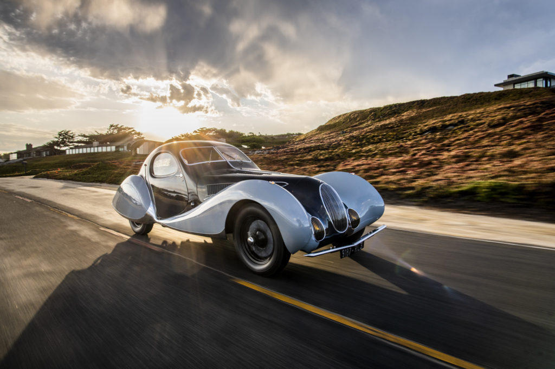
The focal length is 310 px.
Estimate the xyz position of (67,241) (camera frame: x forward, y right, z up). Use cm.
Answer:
(526, -358, -97)

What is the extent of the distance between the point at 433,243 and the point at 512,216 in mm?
3550

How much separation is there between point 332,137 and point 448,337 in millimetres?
39906

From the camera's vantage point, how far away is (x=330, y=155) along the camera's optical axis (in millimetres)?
24234

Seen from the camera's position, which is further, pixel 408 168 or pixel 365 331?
pixel 408 168

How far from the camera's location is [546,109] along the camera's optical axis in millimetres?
20484

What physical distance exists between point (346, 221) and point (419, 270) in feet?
3.30

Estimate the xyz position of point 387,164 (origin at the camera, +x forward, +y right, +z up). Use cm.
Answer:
(1598, 569, 105)

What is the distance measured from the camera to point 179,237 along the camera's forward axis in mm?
5398

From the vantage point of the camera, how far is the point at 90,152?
74.9 m

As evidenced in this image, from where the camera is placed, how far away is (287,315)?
2604mm

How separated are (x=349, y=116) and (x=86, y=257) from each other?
60682 mm

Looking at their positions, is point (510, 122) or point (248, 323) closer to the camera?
point (248, 323)

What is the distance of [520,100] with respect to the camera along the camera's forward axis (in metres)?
27.6

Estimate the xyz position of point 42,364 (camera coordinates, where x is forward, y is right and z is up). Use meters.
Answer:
(2.03, -1.55, -1.19)

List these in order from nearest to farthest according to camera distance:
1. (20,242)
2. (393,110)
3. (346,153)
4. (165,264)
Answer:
(165,264), (20,242), (346,153), (393,110)

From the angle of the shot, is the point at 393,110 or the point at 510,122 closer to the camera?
the point at 510,122

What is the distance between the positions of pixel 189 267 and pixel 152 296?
2.78 ft

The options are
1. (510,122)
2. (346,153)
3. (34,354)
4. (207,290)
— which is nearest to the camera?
(34,354)

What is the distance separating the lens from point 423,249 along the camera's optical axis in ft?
14.1

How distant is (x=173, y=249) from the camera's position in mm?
4672

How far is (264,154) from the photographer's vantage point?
110ft

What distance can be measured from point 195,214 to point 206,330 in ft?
6.21
